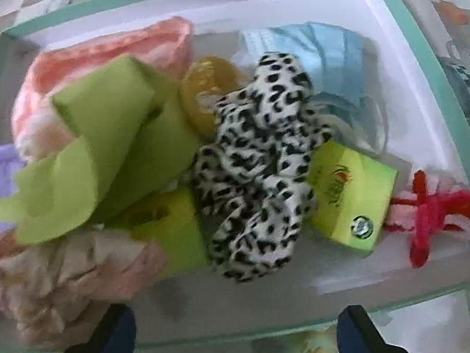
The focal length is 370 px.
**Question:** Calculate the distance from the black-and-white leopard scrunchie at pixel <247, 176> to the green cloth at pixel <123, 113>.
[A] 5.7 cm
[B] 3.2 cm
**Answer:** A

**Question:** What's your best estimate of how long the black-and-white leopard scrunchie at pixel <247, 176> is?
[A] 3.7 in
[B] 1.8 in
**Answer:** A

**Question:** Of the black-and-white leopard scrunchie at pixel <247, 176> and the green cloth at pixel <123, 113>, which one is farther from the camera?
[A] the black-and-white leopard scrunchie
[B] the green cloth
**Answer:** A

